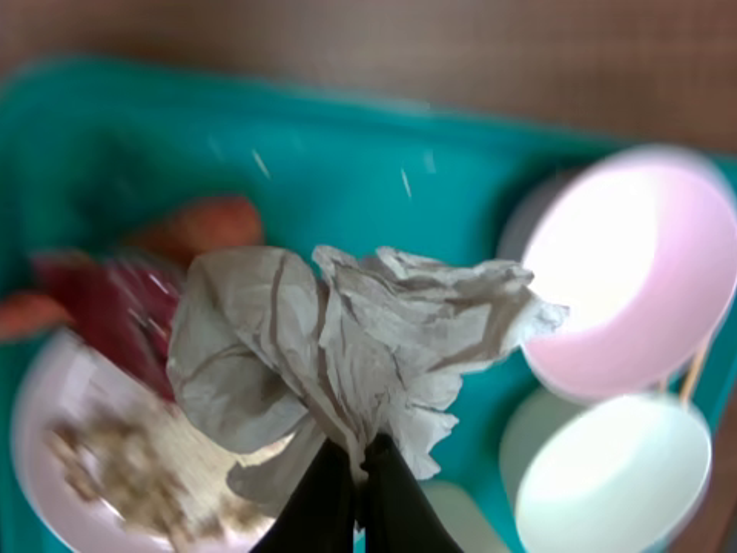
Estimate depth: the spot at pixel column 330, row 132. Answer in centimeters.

22.7 centimeters

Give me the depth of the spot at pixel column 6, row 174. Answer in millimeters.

201 millimeters

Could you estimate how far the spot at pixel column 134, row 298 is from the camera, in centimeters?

17.3 centimeters

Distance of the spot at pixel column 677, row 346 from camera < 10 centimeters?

no

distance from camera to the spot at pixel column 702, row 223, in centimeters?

24.6 centimeters

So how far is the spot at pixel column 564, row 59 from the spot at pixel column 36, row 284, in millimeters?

267 millimeters

